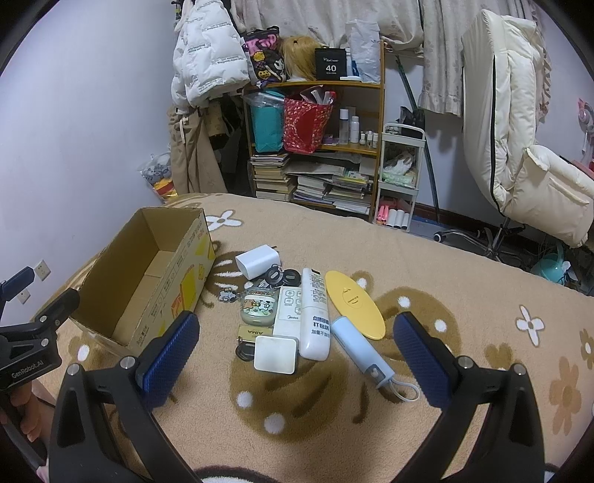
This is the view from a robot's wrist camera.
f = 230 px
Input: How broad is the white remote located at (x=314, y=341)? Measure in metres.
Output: About 0.037m, judging by the image.
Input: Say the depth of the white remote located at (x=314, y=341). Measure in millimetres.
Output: Approximately 265mm.
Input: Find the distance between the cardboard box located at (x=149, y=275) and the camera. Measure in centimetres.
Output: Looks like 37.3cm.
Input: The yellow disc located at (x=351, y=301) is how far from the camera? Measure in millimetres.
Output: About 328mm from the camera.
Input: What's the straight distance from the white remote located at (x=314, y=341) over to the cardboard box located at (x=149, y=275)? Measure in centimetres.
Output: The distance is about 32.8cm.
